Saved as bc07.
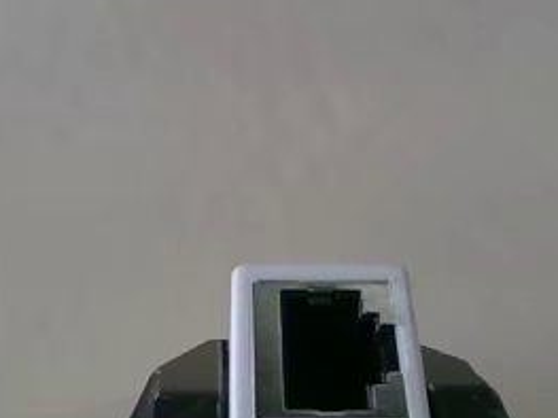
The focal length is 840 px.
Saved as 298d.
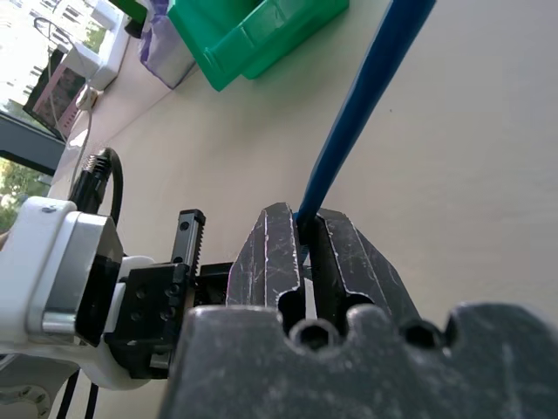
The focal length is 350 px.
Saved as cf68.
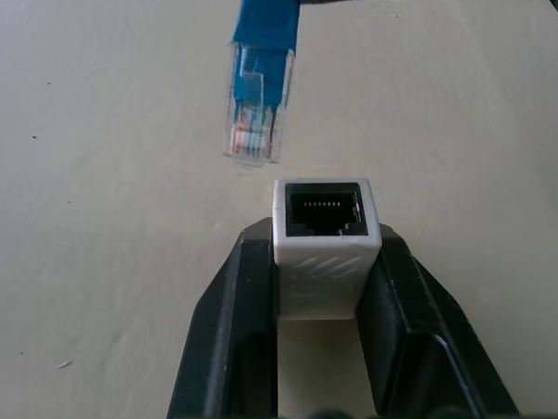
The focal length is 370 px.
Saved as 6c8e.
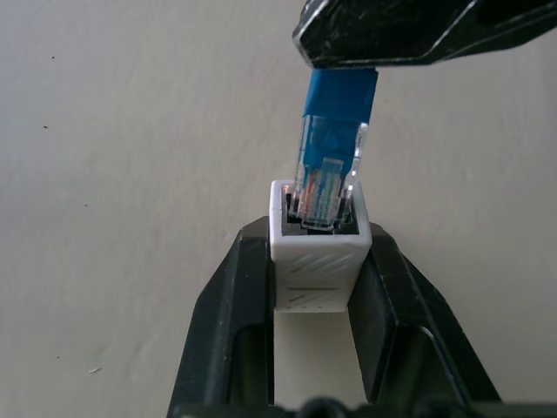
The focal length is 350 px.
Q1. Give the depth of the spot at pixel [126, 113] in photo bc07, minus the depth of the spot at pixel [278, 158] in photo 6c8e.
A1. 34 mm

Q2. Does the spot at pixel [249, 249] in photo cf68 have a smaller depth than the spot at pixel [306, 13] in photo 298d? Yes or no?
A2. yes

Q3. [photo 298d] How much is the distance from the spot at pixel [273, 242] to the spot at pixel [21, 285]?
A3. ~78 mm

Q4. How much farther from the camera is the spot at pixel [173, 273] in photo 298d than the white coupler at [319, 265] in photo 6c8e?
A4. 78 mm

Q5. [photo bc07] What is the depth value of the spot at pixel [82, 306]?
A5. ~116 mm

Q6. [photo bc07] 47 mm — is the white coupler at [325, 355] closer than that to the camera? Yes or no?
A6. no

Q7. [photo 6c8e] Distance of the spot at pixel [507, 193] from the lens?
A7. ~110 mm

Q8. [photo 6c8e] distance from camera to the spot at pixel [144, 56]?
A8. ~122 mm

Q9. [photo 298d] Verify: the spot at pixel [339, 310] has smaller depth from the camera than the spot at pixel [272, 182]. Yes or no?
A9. yes

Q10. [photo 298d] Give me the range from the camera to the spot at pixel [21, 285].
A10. ~97 mm

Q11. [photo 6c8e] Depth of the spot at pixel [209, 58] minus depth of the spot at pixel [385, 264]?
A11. ~51 mm

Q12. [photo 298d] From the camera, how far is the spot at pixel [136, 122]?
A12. ~470 mm

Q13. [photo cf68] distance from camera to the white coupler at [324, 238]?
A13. ~70 mm

